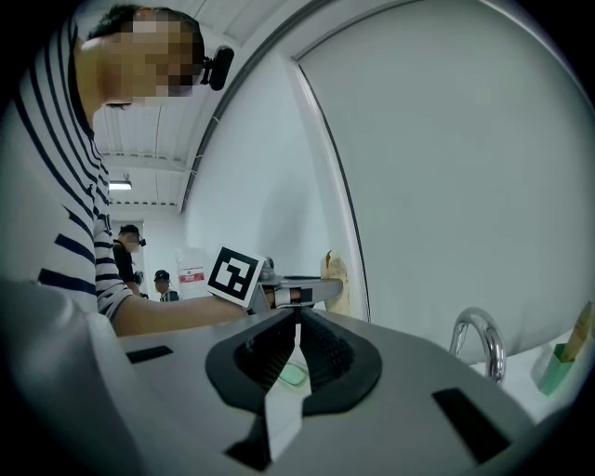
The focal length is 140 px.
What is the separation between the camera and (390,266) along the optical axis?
0.375 meters

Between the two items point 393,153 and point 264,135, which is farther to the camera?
point 264,135

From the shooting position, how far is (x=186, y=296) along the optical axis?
813 millimetres

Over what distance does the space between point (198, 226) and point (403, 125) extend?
1930 millimetres

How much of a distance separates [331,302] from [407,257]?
28.8 centimetres

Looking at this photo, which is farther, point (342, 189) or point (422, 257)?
point (342, 189)

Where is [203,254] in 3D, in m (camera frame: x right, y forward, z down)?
(-0.731, 0.963, 0.123)

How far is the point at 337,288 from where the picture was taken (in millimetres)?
207

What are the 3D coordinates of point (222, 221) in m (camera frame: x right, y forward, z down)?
(-0.493, 0.854, -0.109)

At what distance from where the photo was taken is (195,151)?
1.391 meters

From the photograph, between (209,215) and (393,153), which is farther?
(209,215)

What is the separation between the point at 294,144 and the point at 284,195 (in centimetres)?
17.5

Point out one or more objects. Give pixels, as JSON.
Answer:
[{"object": "chrome tap", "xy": [495, 350]}]

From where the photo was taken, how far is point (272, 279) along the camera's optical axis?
18.7cm

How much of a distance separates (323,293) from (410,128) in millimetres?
543

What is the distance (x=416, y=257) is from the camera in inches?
12.80

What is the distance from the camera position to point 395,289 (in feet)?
1.185

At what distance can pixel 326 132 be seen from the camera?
0.503 metres
